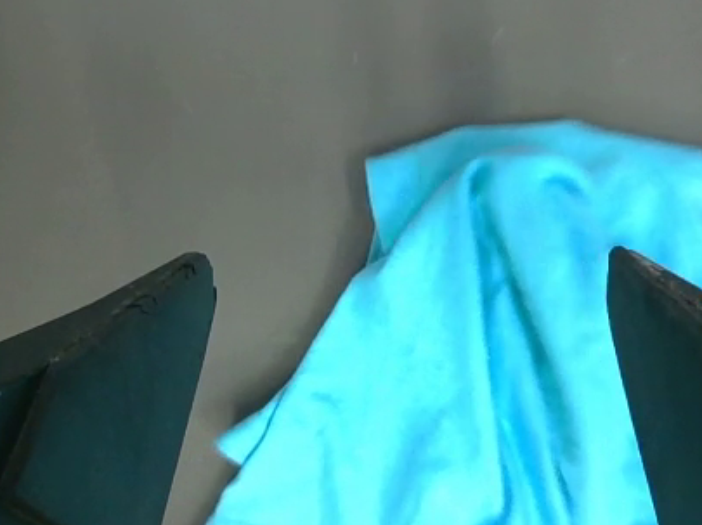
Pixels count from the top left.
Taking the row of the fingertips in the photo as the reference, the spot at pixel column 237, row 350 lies below it.
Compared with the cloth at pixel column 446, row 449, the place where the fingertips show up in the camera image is higher.
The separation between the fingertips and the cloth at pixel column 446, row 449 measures 12.3 cm.
